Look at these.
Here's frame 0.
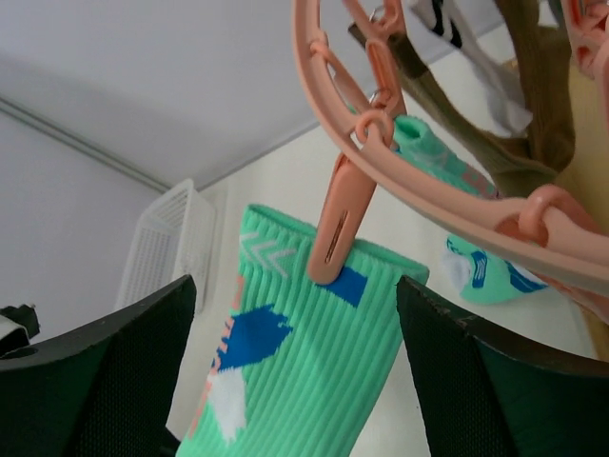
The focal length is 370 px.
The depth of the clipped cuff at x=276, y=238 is 164 millimetres.
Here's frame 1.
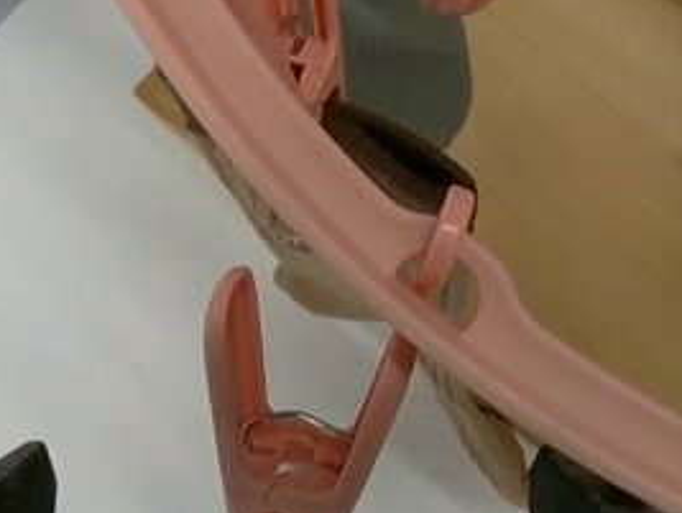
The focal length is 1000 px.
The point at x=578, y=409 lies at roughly 98 millimetres from the camera.
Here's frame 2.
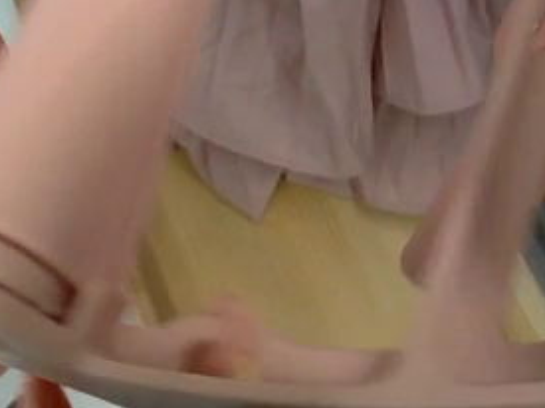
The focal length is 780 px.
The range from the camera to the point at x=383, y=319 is 536 millimetres.
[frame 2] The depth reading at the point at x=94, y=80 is 105 millimetres.
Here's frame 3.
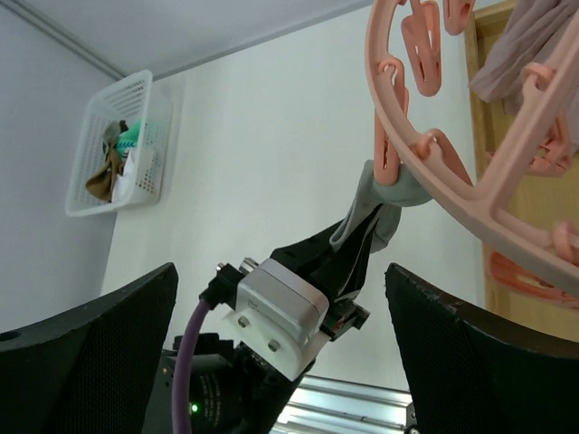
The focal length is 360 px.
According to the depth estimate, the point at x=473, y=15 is 536 millimetres from the camera.
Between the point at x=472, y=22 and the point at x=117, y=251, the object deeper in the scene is the point at x=117, y=251.
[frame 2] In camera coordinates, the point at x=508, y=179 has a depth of 112 millimetres.
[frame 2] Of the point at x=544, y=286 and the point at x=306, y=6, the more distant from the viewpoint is the point at x=544, y=286.
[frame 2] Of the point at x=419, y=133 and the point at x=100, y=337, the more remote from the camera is the point at x=419, y=133.
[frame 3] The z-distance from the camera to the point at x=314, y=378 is 561 millimetres.
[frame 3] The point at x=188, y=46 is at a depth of 907 millimetres.
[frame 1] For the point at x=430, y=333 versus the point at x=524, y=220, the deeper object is the point at x=524, y=220.
